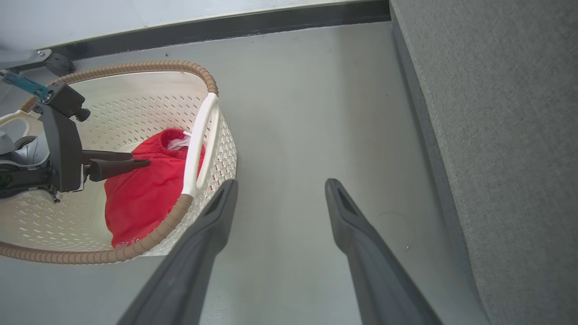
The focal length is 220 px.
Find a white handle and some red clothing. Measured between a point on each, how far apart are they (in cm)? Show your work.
White handle: pixel (209, 112), depth ≈ 21.1 cm
Red clothing: pixel (143, 191), depth ≈ 32.4 cm
Difference in the image plane ≈ 16.3 cm
Depth difference = 32.4 − 21.1 = 11.3 cm
Straight-line distance = √(difference in the image plane² + depth difference²) = √(16.3² + 11.3²) = 19.8 cm
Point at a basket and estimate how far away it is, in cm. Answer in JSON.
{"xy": [147, 97], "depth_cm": 31.6}
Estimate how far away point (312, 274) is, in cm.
29.0
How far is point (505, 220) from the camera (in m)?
0.134
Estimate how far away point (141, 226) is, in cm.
29.0
